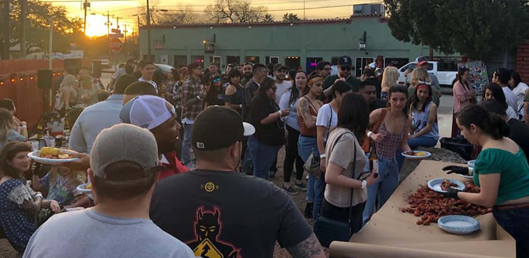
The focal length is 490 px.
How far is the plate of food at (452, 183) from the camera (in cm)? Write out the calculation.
Edge pixels: (426, 184), (465, 187)
Physical size ≈ 35.7 cm
Size in pixels = sqrt((465 - 426)^2 + (187 - 184)^2) = 39 px
Distance from the camera = focal length * physical size / size in pixels = 490 * 35.7 / 39 = 448.5 cm
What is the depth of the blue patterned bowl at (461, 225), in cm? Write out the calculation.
Edge pixels: (437, 223), (479, 226)
Physical size ≈ 31.7 cm
Size in pixels = sqrt((479 - 437)^2 + (226 - 223)^2) = 42 px
Distance from the camera = focal length * physical size / size in pixels = 490 * 31.7 / 42 = 369.8 cm
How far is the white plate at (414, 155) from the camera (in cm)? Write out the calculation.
Edge pixels: (401, 154), (431, 155)
Physical size ≈ 34.8 cm
Size in pixels = sqrt((431 - 401)^2 + (155 - 154)^2) = 30 px
Distance from the camera = focal length * physical size / size in pixels = 490 * 34.8 / 30 = 568.4 cm
